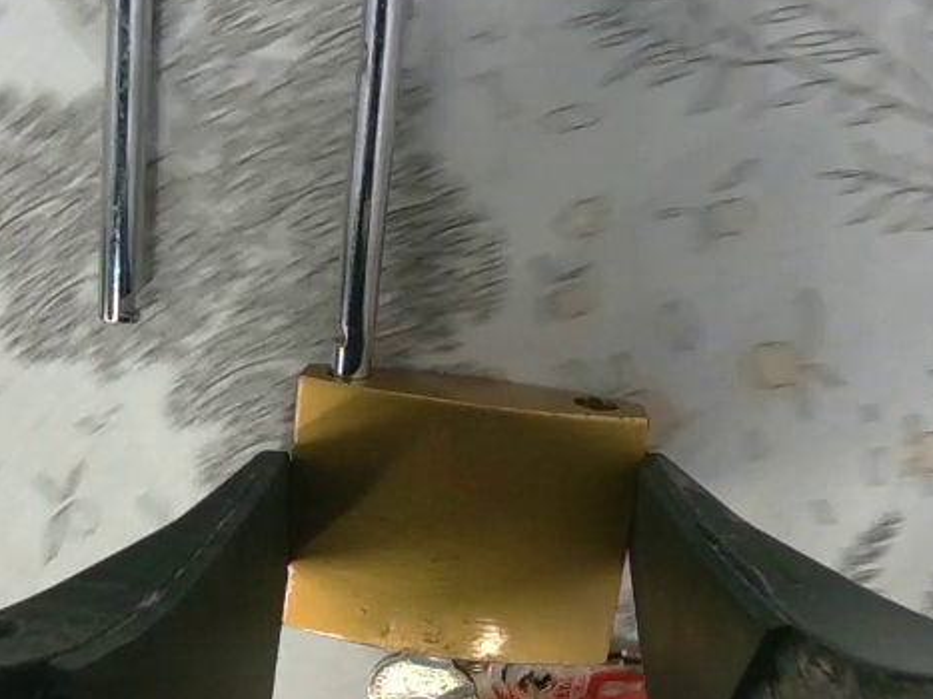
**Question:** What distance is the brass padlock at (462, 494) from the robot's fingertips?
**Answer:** 0.4 inches

